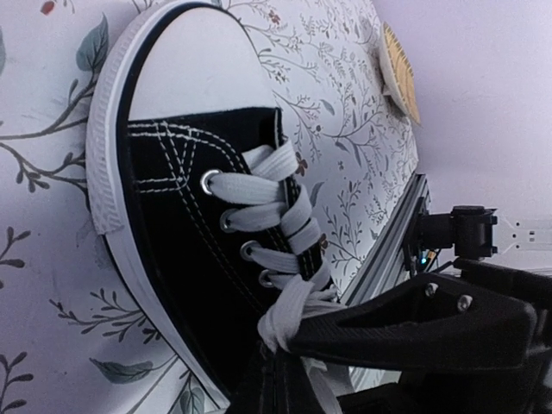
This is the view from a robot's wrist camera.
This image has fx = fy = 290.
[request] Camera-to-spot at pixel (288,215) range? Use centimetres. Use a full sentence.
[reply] Measured from the camera, the spot at pixel (288,215) is 11 cm away.
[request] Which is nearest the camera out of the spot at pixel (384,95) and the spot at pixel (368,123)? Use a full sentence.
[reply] Weighing the spot at pixel (384,95) against the spot at pixel (368,123) for camera distance, the nearer is the spot at pixel (368,123).
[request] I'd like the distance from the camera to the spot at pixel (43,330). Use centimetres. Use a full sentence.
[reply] From the lens, the spot at pixel (43,330) is about 8 cm away.
